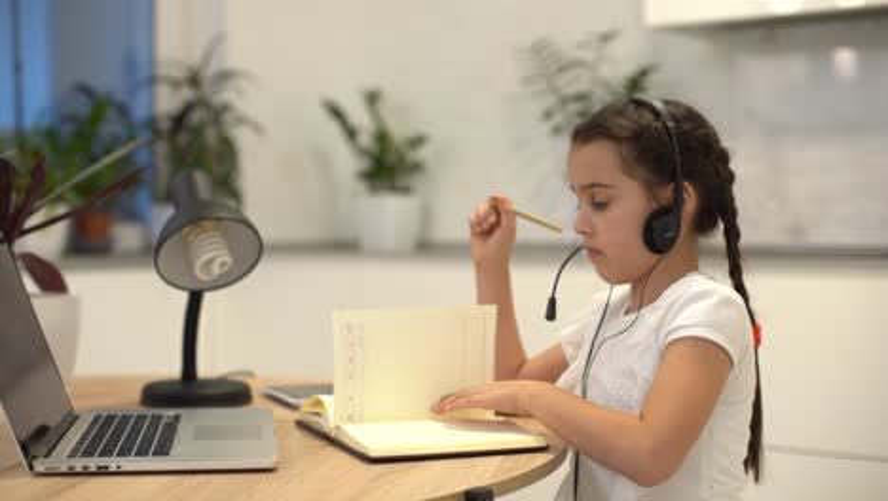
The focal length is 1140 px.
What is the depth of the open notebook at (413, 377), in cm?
146.9
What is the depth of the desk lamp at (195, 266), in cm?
168.7
